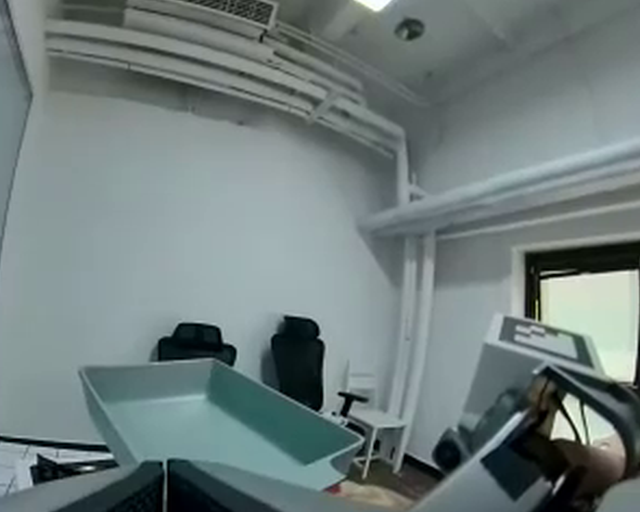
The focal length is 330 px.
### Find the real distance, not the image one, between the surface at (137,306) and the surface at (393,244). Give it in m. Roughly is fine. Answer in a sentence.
In the real scene, the surface at (137,306) and the surface at (393,244) are separated by 2.4 m, point to point.

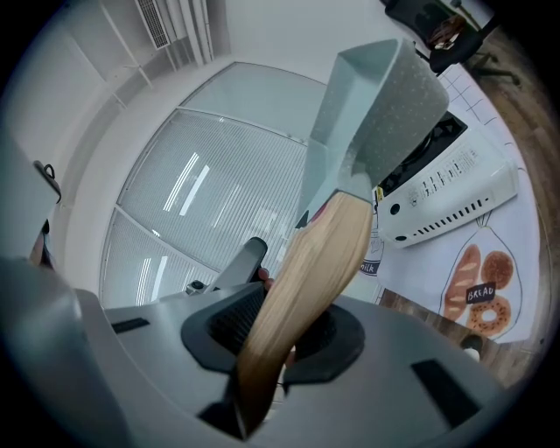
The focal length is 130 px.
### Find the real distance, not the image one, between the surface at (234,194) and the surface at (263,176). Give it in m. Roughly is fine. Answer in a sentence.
In the real scene, the surface at (234,194) and the surface at (263,176) are separated by 0.2 m, point to point.

